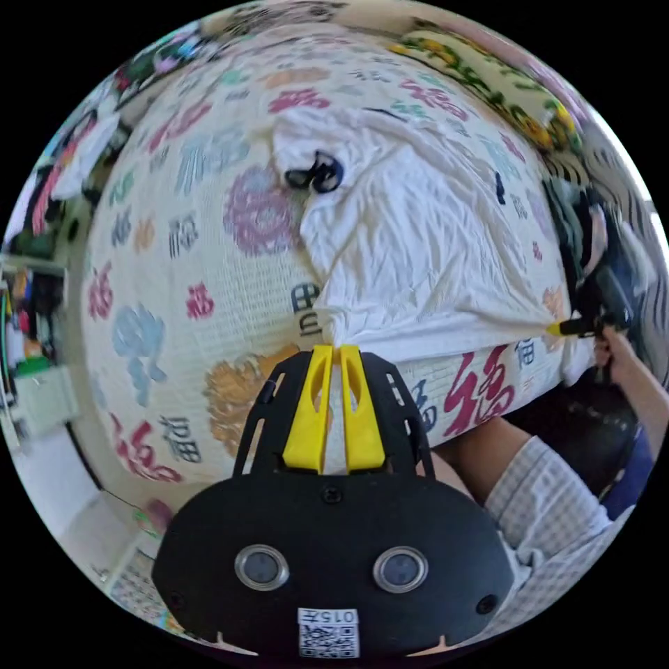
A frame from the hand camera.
In the real scene, point x=205, y=380 and point x=347, y=274 are separated by 24.3 centimetres, point to point.
Between point x=201, y=450 and point x=506, y=355, the distance is 56.0 centimetres.
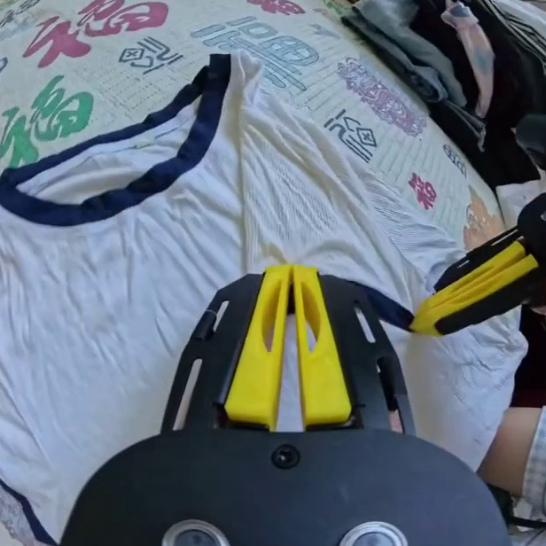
In the real scene, point x=432, y=172 and point x=477, y=113 are separated by 26.6 centimetres, point to point.
Between point x=131, y=181 and point x=331, y=120, the distance is 20.9 centimetres.
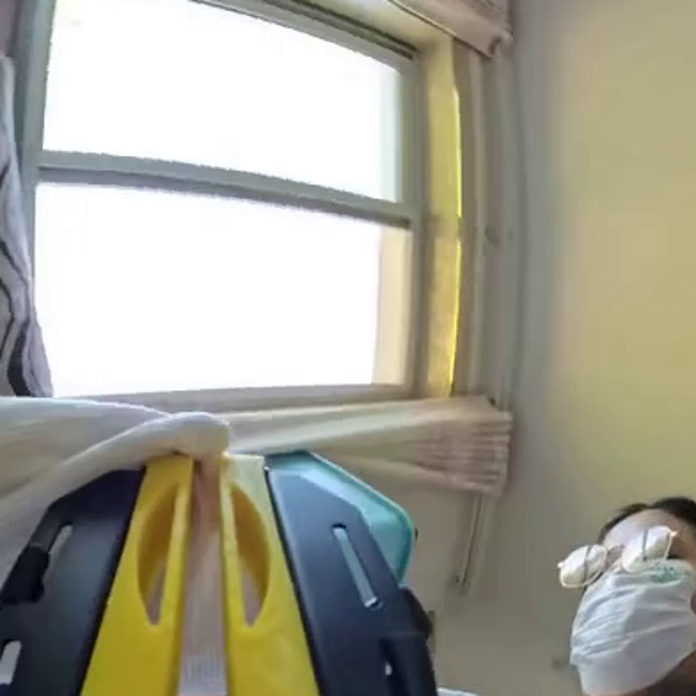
In the real scene, point x=299, y=224 and point x=357, y=419 are separated by 82.2 centimetres, point to point.
Between point x=608, y=265 and point x=134, y=224, the distance is 197.5 centimetres.
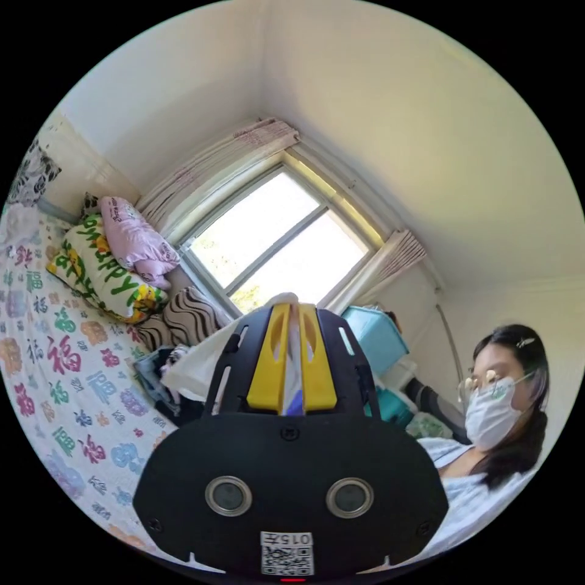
In the real scene, point x=257, y=252 and point x=411, y=310 are separated by 191.4 centimetres, point to point.
Between point x=424, y=333 and point x=406, y=245, the distance is 107.3 centimetres.
